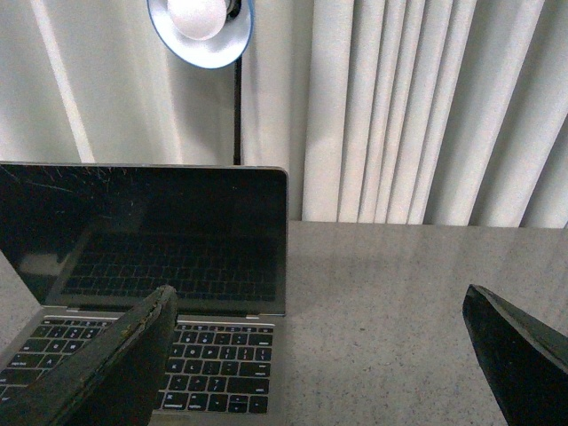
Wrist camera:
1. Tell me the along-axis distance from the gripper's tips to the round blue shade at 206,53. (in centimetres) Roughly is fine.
36 centimetres
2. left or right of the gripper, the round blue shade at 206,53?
left
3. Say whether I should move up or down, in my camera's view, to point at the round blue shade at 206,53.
up
